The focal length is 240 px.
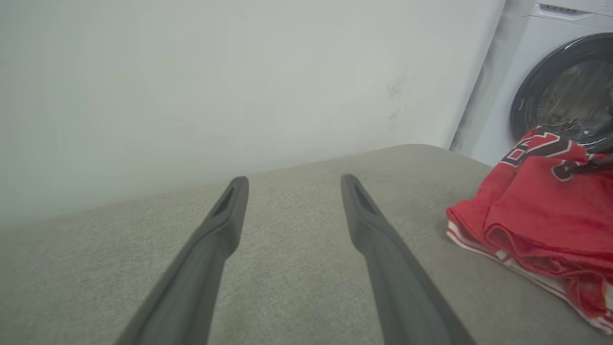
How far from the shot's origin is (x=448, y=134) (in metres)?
1.03

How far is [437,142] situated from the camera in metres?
1.00

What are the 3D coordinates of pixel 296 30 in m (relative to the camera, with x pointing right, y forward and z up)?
(-0.021, 0.479, 0.274)

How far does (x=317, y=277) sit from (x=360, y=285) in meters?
0.04

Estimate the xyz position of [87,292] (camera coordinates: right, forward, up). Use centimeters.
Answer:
(-16.7, 16.9, -9.7)

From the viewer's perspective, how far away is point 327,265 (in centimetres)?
21.3

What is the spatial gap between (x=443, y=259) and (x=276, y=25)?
47.0 cm

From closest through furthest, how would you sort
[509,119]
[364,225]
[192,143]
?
1. [364,225]
2. [192,143]
3. [509,119]

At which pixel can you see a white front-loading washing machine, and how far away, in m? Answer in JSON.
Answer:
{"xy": [565, 96], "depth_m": 0.846}

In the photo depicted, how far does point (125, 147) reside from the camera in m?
0.40

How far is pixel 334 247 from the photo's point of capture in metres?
0.23

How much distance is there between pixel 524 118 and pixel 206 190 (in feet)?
3.73

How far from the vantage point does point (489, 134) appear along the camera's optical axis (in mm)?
943

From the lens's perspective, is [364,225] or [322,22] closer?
[364,225]

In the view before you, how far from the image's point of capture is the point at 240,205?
0.09 meters

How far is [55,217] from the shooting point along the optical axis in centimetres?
25.7

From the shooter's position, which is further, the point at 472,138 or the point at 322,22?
the point at 472,138

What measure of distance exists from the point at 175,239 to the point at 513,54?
3.761 feet
